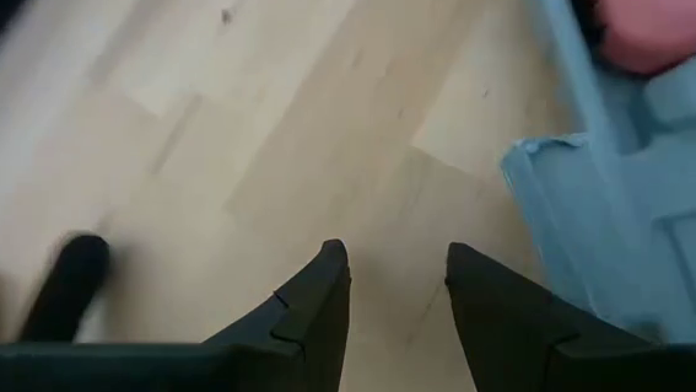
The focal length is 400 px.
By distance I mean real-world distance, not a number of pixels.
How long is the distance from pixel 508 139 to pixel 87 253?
0.452ft

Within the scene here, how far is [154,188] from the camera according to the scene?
144 millimetres

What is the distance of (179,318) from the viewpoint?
0.13 meters

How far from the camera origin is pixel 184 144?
0.14 metres

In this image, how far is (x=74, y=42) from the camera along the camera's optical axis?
170 mm

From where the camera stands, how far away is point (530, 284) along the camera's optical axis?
3.06 inches

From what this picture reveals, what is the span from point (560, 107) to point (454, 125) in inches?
1.22

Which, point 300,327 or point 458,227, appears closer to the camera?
point 300,327

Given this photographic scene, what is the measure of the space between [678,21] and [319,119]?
0.10m

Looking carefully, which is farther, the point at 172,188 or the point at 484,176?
the point at 172,188

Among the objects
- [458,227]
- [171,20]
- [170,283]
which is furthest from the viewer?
[171,20]

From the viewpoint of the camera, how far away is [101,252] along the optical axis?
5.32 inches

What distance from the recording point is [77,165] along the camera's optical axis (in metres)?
0.15

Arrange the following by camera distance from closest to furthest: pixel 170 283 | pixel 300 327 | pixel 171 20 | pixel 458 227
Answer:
pixel 300 327, pixel 458 227, pixel 170 283, pixel 171 20

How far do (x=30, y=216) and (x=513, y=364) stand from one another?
17.4cm

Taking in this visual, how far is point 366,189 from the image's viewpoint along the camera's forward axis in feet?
0.40

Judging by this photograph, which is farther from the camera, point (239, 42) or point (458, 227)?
point (239, 42)

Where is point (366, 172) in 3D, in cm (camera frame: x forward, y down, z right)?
(12.4, -0.7, 0.6)

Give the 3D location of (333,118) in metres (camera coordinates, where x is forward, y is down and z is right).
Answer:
(0.132, -0.025, -0.005)

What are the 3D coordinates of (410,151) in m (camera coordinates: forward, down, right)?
(0.122, -0.014, 0.019)

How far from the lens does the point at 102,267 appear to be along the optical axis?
13.5 centimetres

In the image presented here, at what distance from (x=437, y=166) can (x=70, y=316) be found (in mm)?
121

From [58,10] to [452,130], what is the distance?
0.18 m
